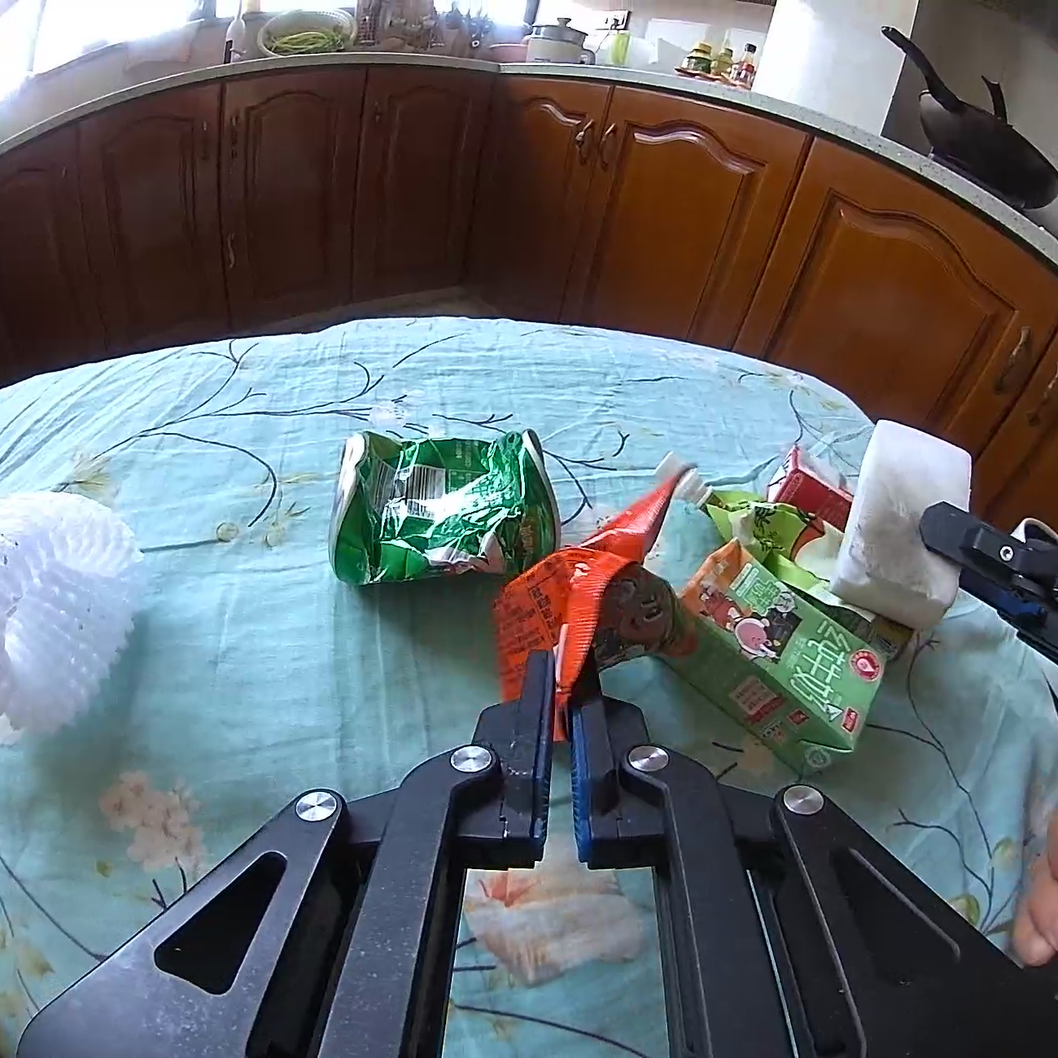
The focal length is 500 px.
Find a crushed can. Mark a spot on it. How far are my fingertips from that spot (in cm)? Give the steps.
Where the fingertips would meet: pixel (553, 665), depth ≈ 13.1 cm
Crushed can: pixel (439, 508), depth ≈ 16.8 cm
Ahead = object depth - fingertip depth = 16.8 - 13.1 = 3.7 cm
Right of the fingertips ≈ -3.9 cm
Down from the fingertips ≈ -4.4 cm
Distance = √(ahead² + right² + down²) = √(3.7² + (-3.9)² + (-4.4)²) = 6.9 cm
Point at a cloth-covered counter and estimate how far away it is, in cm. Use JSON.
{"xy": [212, 699], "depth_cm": 12.8}
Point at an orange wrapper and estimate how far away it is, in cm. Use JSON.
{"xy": [569, 598], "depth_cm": 11.8}
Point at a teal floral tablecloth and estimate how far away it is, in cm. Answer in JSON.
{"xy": [170, 455], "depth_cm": 19.0}
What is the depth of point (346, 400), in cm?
24.0
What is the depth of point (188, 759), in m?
0.113
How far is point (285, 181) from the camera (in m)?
0.820
